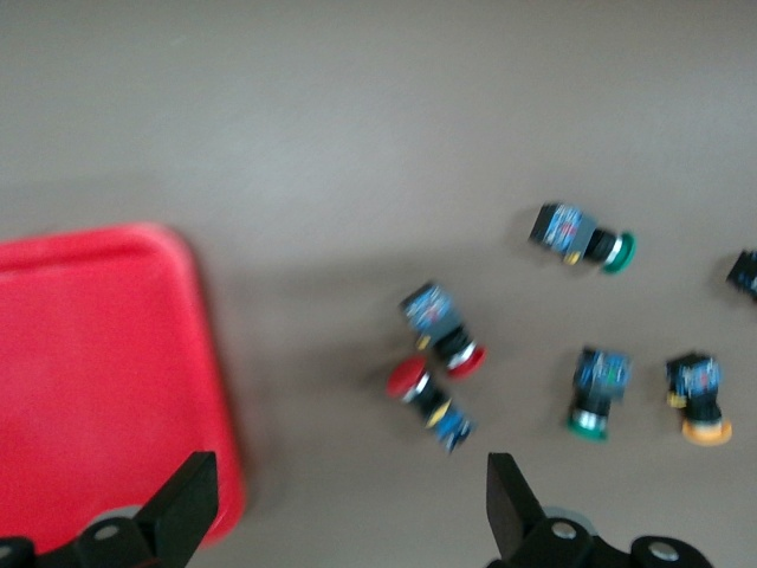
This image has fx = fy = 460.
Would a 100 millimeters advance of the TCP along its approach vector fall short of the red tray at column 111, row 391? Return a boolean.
true
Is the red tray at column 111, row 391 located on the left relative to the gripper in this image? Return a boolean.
true
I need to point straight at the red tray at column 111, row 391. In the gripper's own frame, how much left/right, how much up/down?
left by 212 millimeters, down by 40 millimeters
